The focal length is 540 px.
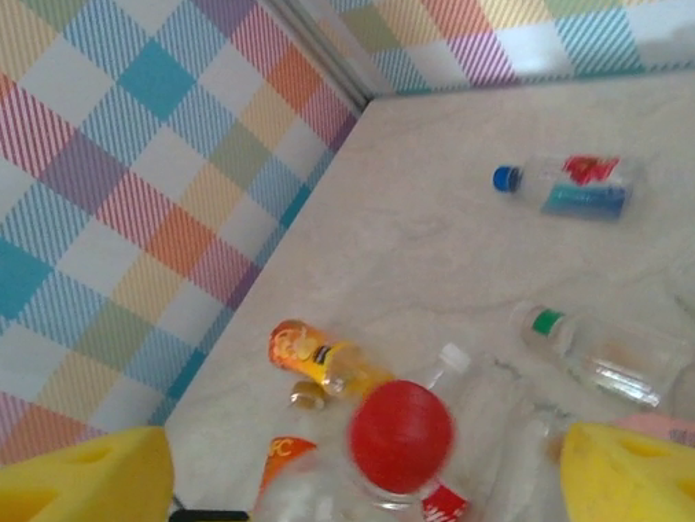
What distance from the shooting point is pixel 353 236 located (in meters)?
0.792

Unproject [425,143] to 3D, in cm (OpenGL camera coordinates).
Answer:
(11.8, 17.8, -81.1)

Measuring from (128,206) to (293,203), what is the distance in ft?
0.967

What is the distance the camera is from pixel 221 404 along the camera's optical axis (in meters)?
0.769

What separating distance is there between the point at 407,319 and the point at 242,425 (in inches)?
10.52

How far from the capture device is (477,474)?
489 millimetres

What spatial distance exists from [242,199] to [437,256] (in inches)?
15.72

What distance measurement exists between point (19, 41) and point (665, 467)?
82.4 centimetres

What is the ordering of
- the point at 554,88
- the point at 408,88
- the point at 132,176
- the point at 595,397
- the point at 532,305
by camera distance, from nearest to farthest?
the point at 595,397 < the point at 532,305 < the point at 554,88 < the point at 132,176 < the point at 408,88

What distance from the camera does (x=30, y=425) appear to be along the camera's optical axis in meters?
0.769

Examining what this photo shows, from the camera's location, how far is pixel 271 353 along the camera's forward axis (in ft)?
2.209

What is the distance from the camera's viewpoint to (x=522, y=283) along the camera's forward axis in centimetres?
56.9

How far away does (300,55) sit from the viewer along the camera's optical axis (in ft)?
3.109

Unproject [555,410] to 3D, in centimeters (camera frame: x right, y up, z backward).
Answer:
(18.4, -13.2, -47.6)

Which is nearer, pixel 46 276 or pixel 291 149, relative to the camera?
pixel 46 276

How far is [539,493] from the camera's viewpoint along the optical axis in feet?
1.467

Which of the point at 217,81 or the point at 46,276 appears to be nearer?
the point at 46,276
